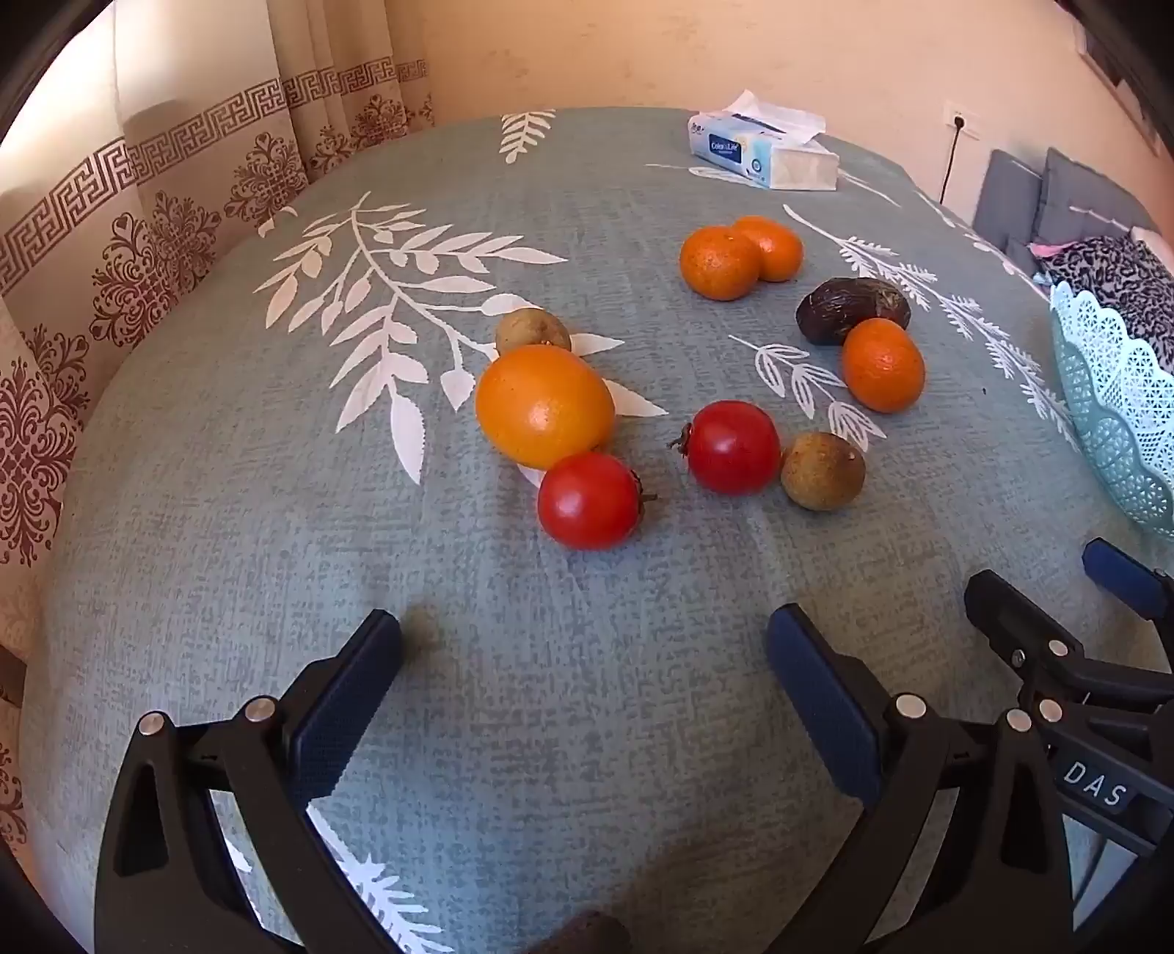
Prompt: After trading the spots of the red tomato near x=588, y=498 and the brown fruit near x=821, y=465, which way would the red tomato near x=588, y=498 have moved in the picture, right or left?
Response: Right

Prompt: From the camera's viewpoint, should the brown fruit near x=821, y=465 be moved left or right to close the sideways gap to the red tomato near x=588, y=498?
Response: Left

